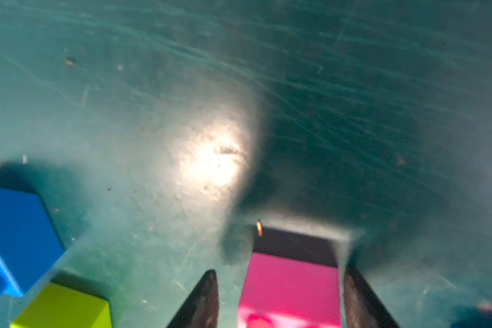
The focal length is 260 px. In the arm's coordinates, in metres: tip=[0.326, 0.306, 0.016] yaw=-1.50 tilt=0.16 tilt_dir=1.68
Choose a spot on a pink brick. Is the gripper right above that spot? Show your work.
Pink brick: pixel (288, 296)
Going straight down, the gripper lands at: (287, 300)
Gap right in the picture: about 0.001 m
Gap up in the picture: about 0.014 m
Picture right, in the arm's axes = (cos(yaw), sin(yaw)) = (cos(-1.50), sin(-1.50)) = (0.071, -0.997)
Picture up, in the arm's axes = (-sin(yaw), cos(yaw)) = (0.997, 0.071)
Move = gap right * picture right + gap up * picture up = 0.001 * (0.071, -0.997) + 0.014 * (0.997, 0.071) = (0.014, 0.000) m
Target = tip + move = (0.326, 0.306) + (0.014, 0.000) = (0.340, 0.306) m
Distance to move = sqrt(0.014^2 + 0.000^2) = 0.014 m
Lined up (within 0.02 m)? 0.014 < 0.02, so yes
